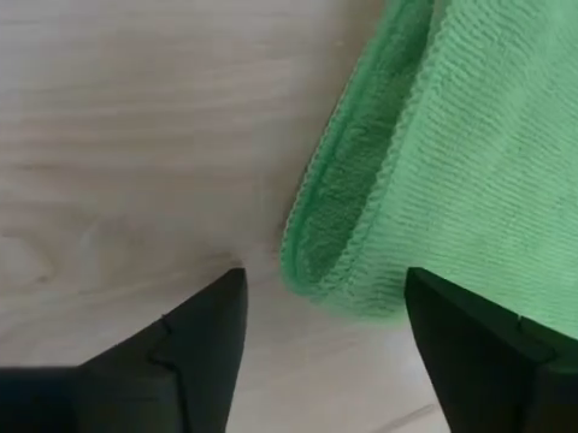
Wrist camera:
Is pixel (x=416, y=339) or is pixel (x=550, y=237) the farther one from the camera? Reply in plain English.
When pixel (x=416, y=339) and pixel (x=550, y=237) are compared by camera distance, the farther is pixel (x=550, y=237).
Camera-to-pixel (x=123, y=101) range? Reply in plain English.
In this image, the depth of pixel (x=123, y=101) is roughly 3 inches.
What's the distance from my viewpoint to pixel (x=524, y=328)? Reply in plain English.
The camera's distance to pixel (x=524, y=328) comes out to 3 inches.
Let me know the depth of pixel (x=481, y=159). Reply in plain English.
The camera is separated from pixel (x=481, y=159) by 5 inches.
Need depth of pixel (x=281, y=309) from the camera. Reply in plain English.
Measured from the camera, pixel (x=281, y=309) is 5 inches away.
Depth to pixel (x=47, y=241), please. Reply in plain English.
The camera's distance to pixel (x=47, y=241) comes out to 4 inches.
